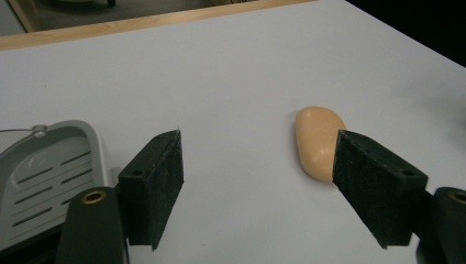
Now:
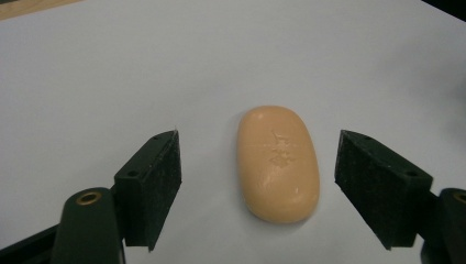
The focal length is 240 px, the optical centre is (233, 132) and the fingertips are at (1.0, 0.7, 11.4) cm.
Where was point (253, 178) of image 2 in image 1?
[307, 154]
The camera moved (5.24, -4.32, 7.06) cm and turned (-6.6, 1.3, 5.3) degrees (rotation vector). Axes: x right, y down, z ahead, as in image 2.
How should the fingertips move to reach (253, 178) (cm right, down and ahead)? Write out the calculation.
Match in image 1: (307, 154)
Lens distortion: small
Without the rotation = (307, 154) rotated by (6.6, -1.3, -5.3) degrees = (301, 120)
Parallax in y = 120 − 178 = -58 px
Pixels from centre = 120 − 132 = -12 px
Depth = (focal length × move down − pixels from centre × move ahead) ÷ parallax = (240 × (-4.32) − (-12) × 7.06) ÷ (-58) = (-1036.8 − (-84.72)) ÷ (-58) = -952.08 ÷ (-58) = 16.4 cm
Right of the camera = (x − centre x) × depth ÷ focal length = (253 − 233) × 16.4 ÷ 240 = 1.4 cm
Down from the camera = (y − centre y) × depth ÷ focal length = (178 − 132) × 16.4 ÷ 240 = 3.1 cm
Offset = (right, down, depth) − fingertips = (1.4, 3.1, 16.4) − (1.0, 0.7, 11.4) = (0.4, 2.4, 5.0) cm
Would the fingertips close on that exact spot? no
